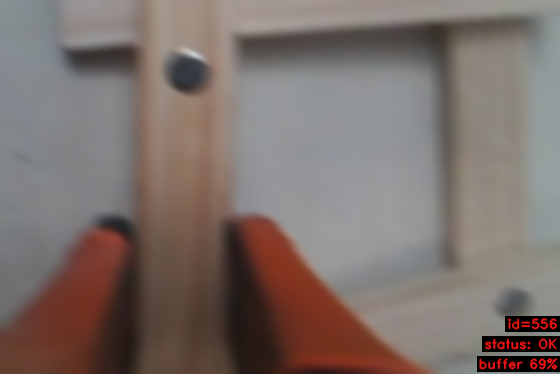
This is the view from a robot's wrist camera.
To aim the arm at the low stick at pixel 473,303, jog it 6.6 centimetres to the right and 2.7 centimetres down.
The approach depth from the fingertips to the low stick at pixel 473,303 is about 2.4 centimetres.
